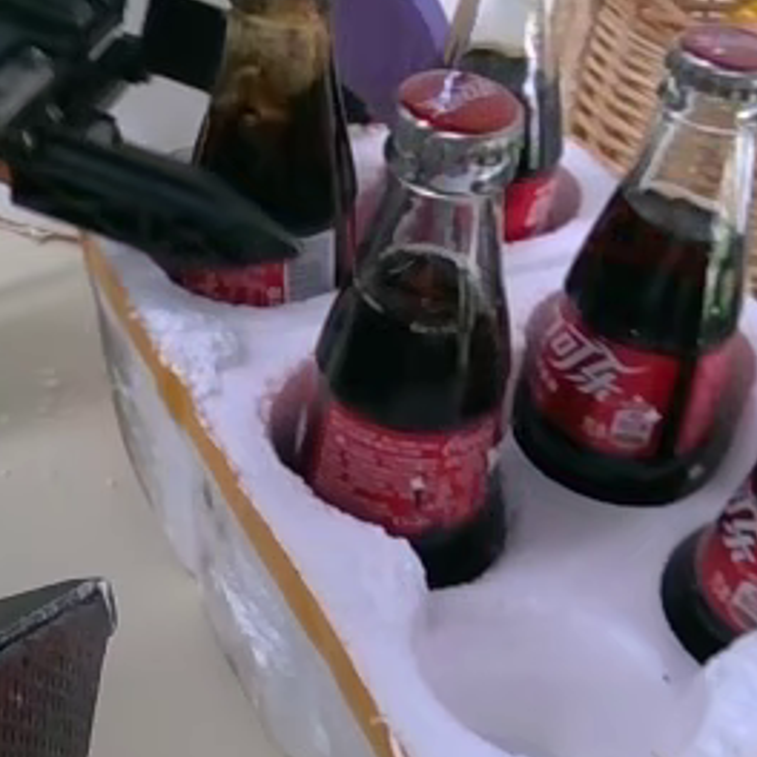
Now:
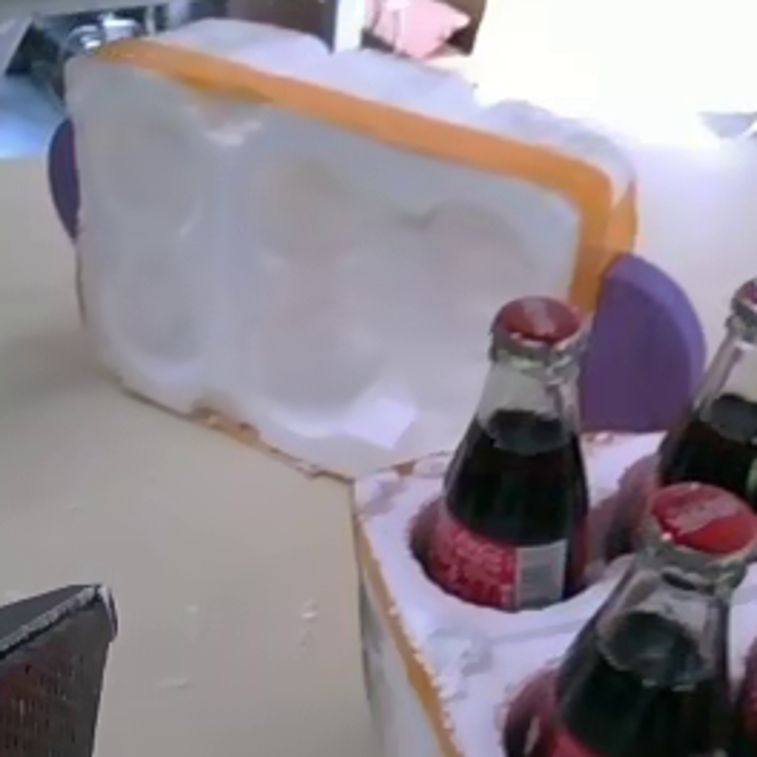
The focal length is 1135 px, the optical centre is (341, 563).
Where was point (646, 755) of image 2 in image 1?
[426, 417]
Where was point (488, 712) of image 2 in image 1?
[249, 405]
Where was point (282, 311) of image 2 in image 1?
out of view
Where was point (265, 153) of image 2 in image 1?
out of view
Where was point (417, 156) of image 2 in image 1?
out of view
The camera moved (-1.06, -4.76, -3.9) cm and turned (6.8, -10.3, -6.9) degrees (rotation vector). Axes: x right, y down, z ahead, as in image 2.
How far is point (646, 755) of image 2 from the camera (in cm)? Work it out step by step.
In image 1: (426, 417)
Lens distortion: small
Without the rotation = (426, 417) rotated by (-6.8, 10.3, 6.9) degrees = (644, 574)
Parallax in y = 574 - 755 = -181 px
Pixels from centre = 574 - 563 = 11 px
Depth = (focal length × move down - pixels from centre × move ahead) / parallax = (1135 × (-4.76) - 11 × (-3.9)) / (-181) = (-5402.6 - (-42.9)) / (-181) = -5359.7 / (-181) = 29.6 cm
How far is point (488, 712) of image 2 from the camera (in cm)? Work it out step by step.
In image 1: (249, 405)
Lens distortion: small
Without the rotation = (249, 405) rotated by (-6.8, 10.3, 6.9) degrees = (465, 543)
Parallax in y = 543 - 712 = -169 px
Pixels from centre = 543 - 563 = -20 px
Depth = (focal length × move down - pixels from centre × move ahead) / parallax = (1135 × (-4.76) - (-20) × (-3.9)) / (-169) = (-5402.6 - 78) / (-169) = -5480.6 / (-169) = 32.4 cm
